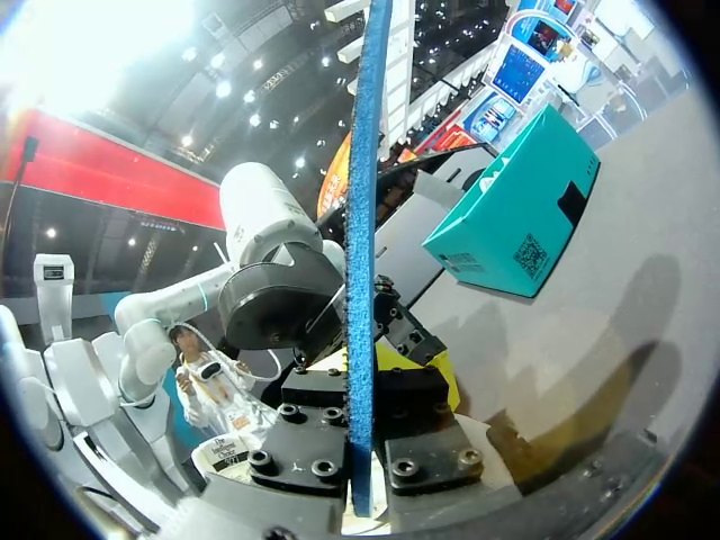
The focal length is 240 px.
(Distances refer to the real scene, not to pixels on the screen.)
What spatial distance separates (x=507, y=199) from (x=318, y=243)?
23.1 centimetres

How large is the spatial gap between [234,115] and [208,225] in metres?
2.694

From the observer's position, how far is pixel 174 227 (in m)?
4.185

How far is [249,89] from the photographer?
399.5cm

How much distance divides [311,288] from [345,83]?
709.7 cm

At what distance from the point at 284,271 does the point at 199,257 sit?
645.3 cm

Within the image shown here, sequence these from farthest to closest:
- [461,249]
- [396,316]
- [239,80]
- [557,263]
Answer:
[239,80] > [461,249] > [557,263] > [396,316]

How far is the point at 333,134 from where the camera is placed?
6.039 m

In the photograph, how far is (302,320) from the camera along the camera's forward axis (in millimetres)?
168

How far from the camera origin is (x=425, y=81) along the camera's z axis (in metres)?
5.967

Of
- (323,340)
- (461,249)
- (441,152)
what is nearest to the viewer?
(323,340)

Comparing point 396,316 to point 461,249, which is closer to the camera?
point 396,316

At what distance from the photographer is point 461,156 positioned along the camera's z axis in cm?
251.3

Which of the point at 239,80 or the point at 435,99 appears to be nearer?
the point at 239,80

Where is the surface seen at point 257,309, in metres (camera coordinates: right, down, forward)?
(-0.067, 0.032, 0.136)

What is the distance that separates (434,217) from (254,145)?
15.867 ft

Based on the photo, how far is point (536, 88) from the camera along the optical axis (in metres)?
4.009

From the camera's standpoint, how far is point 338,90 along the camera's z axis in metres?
5.332

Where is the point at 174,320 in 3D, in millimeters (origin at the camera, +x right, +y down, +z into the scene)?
(-472, 151, 439)

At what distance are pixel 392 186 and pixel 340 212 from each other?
0.670 m

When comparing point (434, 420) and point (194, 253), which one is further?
point (194, 253)

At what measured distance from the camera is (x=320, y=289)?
6.65 inches

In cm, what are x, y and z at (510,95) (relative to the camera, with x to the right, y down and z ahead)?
(408.6, -463.6, 461.1)
